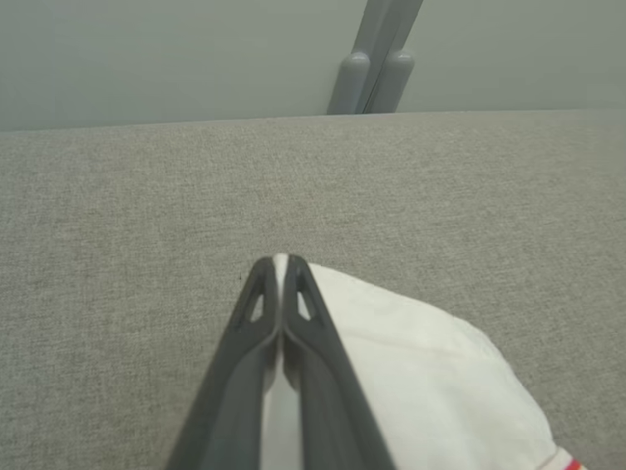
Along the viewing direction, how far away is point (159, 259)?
It's 7 inches away.
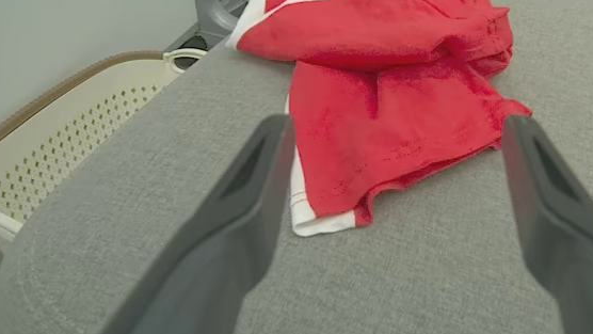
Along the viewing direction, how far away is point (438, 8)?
It's 12 inches away.
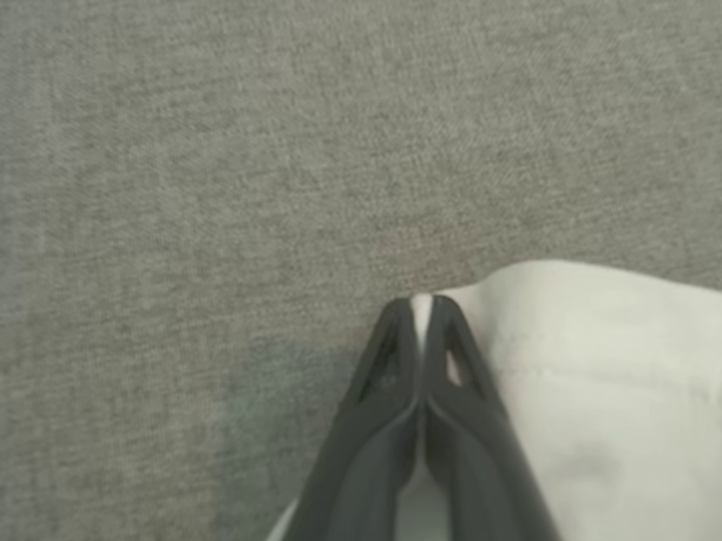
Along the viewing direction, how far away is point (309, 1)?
It's 4 inches away.
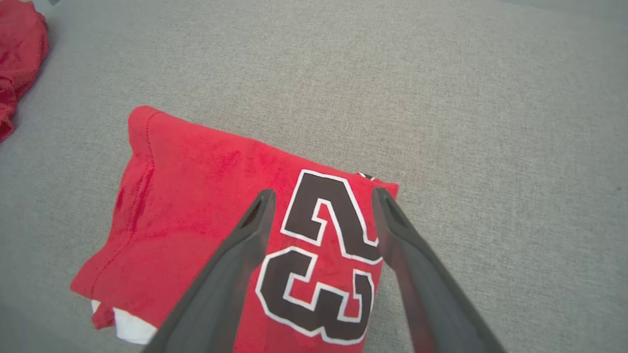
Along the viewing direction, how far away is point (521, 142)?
It's 8 inches away.
